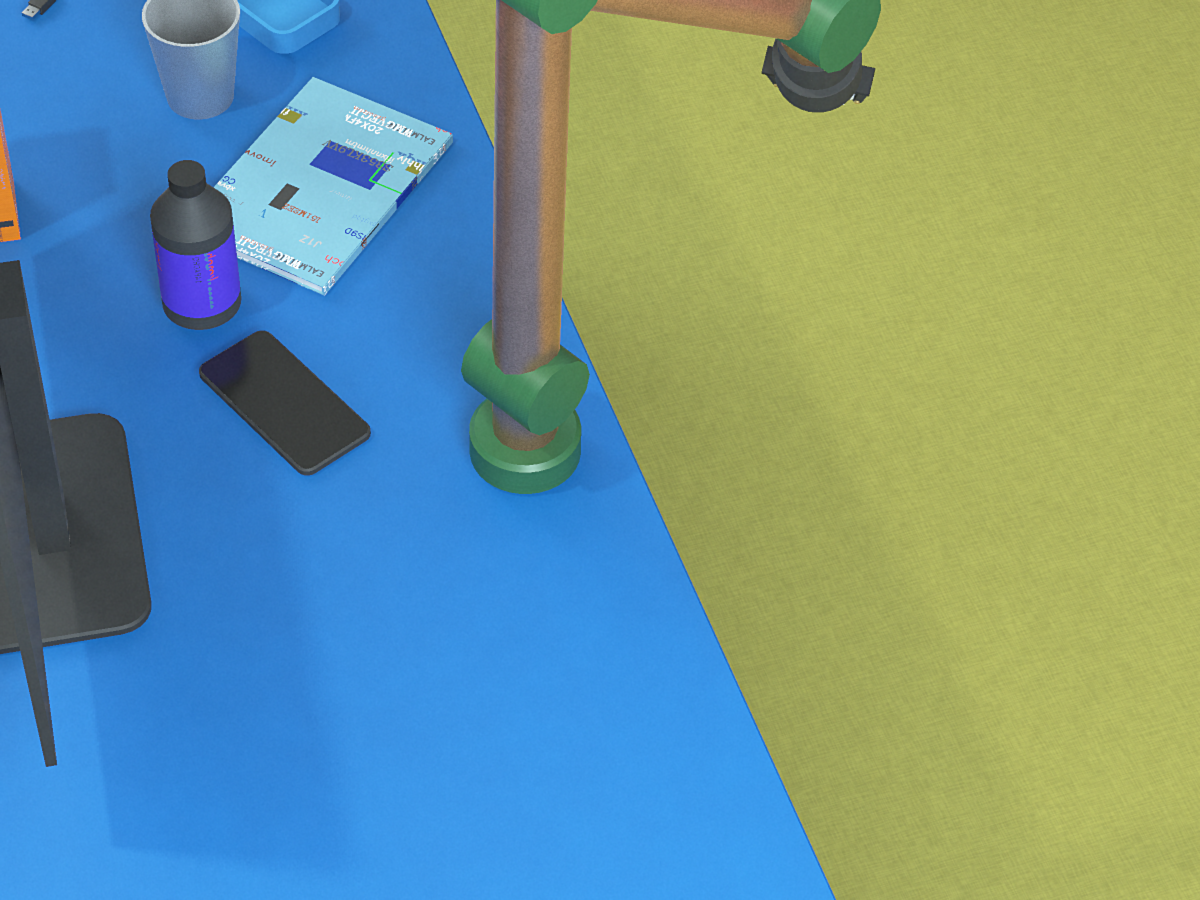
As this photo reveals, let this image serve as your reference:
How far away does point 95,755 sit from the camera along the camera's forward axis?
2217mm

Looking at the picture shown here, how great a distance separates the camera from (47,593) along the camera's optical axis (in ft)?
7.543

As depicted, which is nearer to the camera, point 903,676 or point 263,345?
point 263,345

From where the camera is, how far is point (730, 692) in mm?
2265

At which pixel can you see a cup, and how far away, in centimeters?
[194, 53], 257.1 centimeters

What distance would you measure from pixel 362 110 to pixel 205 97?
13.7 centimetres

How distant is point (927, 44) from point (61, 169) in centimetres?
171.6

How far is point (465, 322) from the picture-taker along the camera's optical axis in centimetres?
249.9

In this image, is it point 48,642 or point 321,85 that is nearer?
point 48,642

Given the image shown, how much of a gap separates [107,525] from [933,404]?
4.944 ft

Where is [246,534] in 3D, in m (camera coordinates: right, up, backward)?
(-0.277, -0.066, -2.352)

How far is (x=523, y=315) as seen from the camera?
7.371 ft

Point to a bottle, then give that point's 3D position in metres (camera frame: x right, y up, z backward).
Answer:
(195, 250), at (-0.325, 0.160, -2.415)

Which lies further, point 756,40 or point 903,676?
point 756,40

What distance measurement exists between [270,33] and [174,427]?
44.8cm

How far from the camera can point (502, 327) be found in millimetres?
2268

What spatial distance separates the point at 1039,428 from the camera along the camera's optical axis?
11.816 feet

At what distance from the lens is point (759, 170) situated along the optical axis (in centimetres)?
387.1

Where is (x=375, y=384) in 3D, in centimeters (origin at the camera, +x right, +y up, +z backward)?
(-18.3, 5.4, -245.4)
